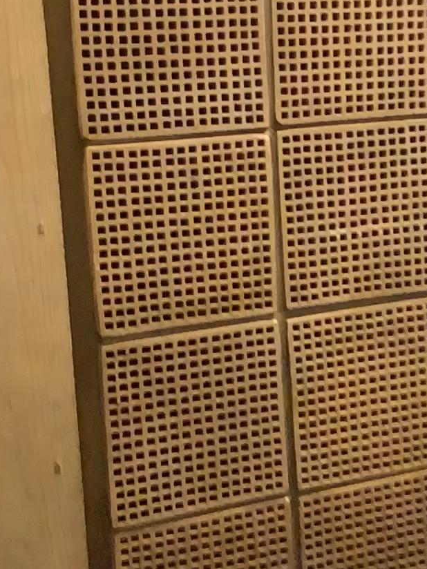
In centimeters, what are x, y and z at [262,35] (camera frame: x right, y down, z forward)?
(6, -32, 141)

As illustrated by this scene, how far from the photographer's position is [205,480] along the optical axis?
4.94 ft

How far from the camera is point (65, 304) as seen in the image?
1.39 m

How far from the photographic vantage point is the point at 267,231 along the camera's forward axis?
1.46 m

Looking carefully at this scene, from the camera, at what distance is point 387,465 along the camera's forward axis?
5.19ft

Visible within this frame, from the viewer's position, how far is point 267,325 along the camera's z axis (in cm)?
149

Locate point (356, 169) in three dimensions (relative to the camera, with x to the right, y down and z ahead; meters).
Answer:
(0.19, -0.16, 1.48)

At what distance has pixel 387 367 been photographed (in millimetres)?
1552

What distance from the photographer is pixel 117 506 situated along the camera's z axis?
1.48 metres

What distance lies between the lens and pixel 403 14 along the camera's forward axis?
4.78 feet

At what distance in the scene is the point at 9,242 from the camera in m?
1.34
